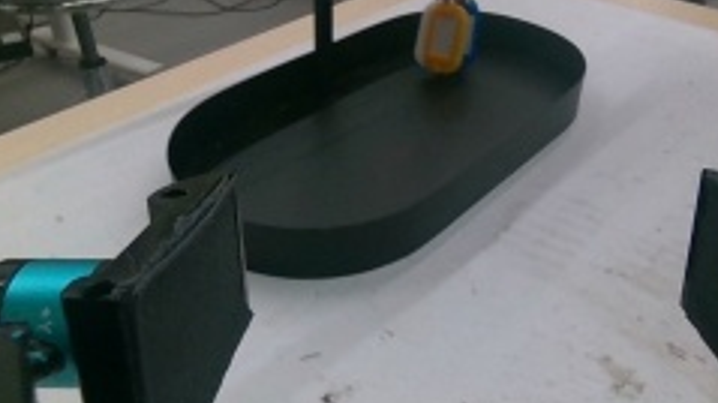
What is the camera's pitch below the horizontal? 36 degrees
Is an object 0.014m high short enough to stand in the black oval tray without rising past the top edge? Yes
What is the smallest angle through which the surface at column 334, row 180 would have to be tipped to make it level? 1 degree
